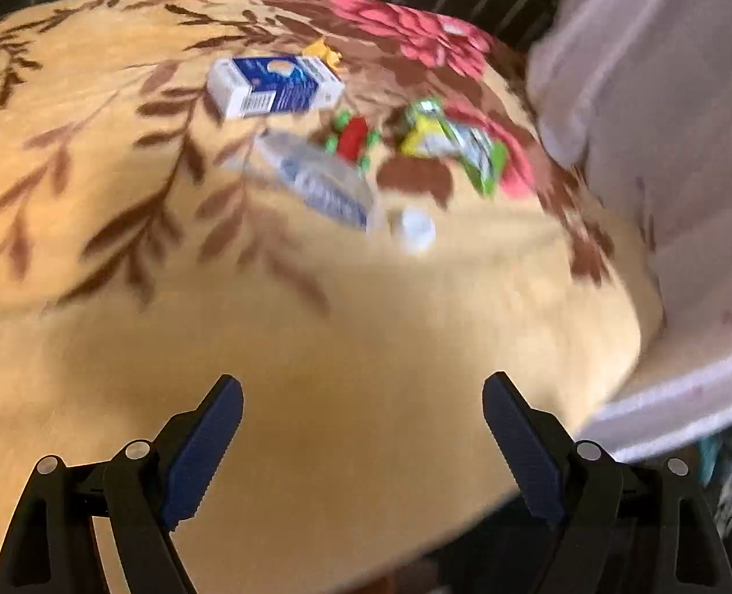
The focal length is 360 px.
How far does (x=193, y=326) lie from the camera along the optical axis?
0.159 meters

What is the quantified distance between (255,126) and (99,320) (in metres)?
0.193

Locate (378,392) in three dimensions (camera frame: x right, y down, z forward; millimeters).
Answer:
(7, 49, 179)

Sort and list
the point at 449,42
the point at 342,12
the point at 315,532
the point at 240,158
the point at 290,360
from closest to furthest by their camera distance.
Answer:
the point at 315,532, the point at 290,360, the point at 240,158, the point at 342,12, the point at 449,42

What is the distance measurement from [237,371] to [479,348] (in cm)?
15.2

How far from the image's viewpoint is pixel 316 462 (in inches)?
5.90

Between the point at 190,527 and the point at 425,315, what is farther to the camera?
the point at 425,315

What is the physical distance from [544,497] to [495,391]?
0.040 m

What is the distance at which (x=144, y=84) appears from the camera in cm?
21.5

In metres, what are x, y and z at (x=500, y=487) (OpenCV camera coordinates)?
(0.086, 0.123, 0.192)

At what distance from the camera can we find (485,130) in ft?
1.417

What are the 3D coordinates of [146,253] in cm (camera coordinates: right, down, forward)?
(-12.7, -2.4, 17.6)

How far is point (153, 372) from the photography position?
138 millimetres

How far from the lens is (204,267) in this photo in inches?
7.52

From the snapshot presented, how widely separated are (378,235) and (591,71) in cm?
51.2

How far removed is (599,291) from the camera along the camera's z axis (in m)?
0.343

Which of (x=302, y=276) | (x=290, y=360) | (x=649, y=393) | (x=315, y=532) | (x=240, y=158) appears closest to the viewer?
(x=315, y=532)

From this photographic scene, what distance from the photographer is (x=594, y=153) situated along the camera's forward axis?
549mm

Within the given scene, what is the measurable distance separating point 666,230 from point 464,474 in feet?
2.238

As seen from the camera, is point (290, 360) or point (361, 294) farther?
point (361, 294)

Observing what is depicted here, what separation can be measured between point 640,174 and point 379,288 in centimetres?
73.0

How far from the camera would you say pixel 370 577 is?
0.467 feet

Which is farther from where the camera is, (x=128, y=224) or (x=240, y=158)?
(x=240, y=158)
